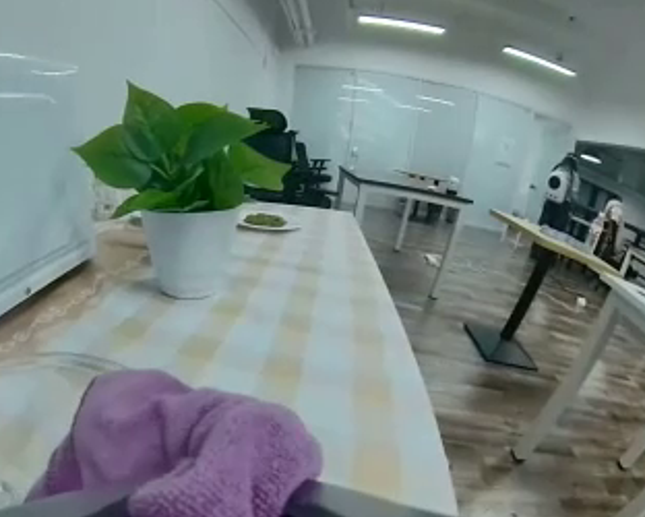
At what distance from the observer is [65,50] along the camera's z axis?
86.9 cm

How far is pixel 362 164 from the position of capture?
5.597 meters

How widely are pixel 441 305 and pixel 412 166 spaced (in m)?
3.676

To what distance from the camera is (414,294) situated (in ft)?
8.061

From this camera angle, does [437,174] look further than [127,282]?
Yes

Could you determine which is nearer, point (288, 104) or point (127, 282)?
point (127, 282)

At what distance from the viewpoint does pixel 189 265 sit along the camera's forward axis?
0.291 metres

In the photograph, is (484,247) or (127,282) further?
(484,247)

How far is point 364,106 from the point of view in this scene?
5312 mm

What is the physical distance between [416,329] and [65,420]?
1990mm

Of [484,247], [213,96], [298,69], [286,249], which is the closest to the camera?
[286,249]

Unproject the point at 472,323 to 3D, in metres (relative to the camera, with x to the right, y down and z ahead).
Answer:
(1.023, 0.400, 2.131)

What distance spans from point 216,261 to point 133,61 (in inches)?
66.74

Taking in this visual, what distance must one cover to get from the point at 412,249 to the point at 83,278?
357.9 cm

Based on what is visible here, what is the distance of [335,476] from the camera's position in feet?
0.502

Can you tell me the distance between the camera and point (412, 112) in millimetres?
5265

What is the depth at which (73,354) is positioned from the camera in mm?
184

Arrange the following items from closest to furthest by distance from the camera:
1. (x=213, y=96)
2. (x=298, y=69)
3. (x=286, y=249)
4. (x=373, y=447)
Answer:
(x=373, y=447)
(x=286, y=249)
(x=213, y=96)
(x=298, y=69)

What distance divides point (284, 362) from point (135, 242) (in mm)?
358

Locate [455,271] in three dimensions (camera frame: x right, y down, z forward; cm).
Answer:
(132.2, 10.5, 321.3)

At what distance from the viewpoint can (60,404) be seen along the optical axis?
13.8 cm

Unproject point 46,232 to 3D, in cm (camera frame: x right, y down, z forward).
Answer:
(-28.1, -4.1, 24.4)

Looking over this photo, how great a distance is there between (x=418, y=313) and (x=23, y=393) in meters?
2.223
